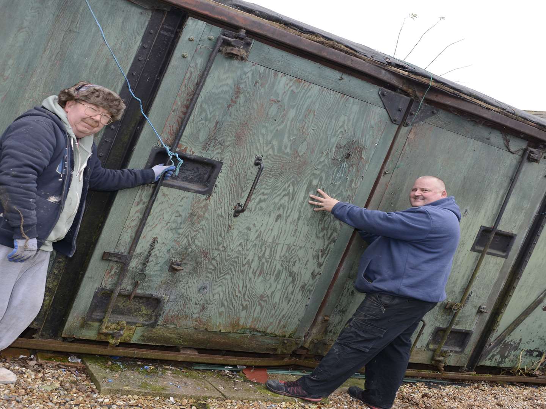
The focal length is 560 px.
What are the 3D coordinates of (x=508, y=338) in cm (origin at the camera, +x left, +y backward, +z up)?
(-250, -608, -143)

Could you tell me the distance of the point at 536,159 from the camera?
5229mm

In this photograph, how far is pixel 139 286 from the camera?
3.90 m

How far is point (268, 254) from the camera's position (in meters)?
4.32

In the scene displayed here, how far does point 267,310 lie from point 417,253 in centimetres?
125

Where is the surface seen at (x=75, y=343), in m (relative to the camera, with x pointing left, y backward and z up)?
(1.39, -3.85, -0.98)

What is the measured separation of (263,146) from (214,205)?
55 cm

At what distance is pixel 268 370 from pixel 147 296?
135 cm

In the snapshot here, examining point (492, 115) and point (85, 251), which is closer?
point (85, 251)

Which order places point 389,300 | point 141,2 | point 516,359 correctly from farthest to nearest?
point 516,359, point 389,300, point 141,2

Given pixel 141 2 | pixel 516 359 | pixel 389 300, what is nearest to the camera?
pixel 141 2

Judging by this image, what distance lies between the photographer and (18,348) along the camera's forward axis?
3.71 metres

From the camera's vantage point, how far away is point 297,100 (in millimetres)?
3992

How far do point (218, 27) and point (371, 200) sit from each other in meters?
1.86

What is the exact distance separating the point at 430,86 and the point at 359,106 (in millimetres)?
663

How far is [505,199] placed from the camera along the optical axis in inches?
206

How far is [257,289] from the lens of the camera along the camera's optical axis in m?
4.37

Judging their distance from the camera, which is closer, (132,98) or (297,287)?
(132,98)

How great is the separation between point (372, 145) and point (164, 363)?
7.65ft

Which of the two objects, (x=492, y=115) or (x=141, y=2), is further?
(x=492, y=115)

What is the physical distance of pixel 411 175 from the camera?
470 cm

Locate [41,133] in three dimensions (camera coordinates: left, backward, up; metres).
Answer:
(1.19, -2.81, 0.37)

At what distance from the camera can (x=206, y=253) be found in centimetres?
407
